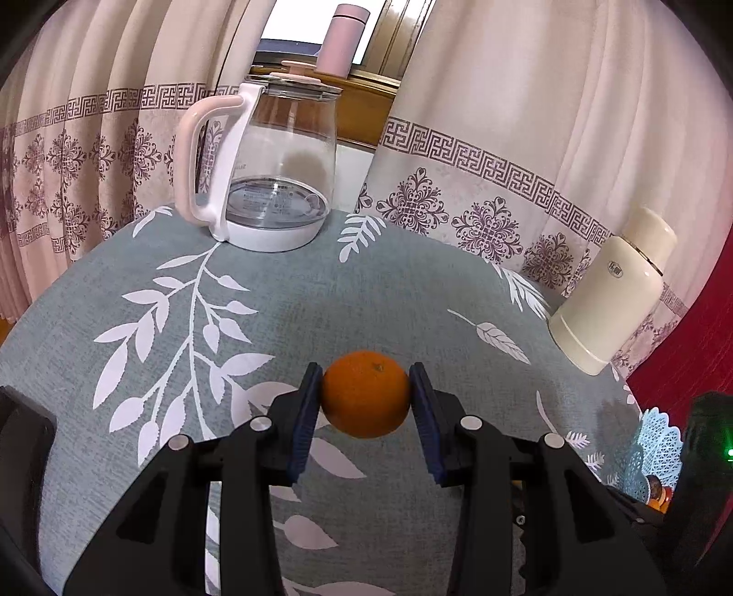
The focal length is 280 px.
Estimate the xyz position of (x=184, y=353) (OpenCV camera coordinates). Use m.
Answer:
(-0.125, 0.036, 0.166)

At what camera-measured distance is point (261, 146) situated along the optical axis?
0.781 feet

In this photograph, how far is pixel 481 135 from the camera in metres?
0.39

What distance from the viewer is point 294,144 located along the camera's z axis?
25.5 cm

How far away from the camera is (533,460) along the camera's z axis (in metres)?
0.06

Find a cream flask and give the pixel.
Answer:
(614, 298)

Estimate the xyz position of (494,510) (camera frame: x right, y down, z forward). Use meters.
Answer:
(0.029, 0.046, 0.044)

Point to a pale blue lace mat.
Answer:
(655, 440)

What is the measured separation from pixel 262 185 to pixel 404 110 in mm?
243

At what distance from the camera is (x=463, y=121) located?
1.233 feet

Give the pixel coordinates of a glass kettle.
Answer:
[275,170]

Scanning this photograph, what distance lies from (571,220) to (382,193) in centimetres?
40.8

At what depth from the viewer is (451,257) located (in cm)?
41.2

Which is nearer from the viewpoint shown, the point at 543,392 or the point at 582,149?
the point at 543,392

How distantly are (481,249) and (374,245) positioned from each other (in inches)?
10.07

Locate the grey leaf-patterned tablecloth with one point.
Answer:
(321, 298)

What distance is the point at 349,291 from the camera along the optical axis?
0.917 ft

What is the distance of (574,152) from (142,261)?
0.69 meters

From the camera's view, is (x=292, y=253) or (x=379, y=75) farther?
(x=379, y=75)

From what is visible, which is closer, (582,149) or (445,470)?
(445,470)

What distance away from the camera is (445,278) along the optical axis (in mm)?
357
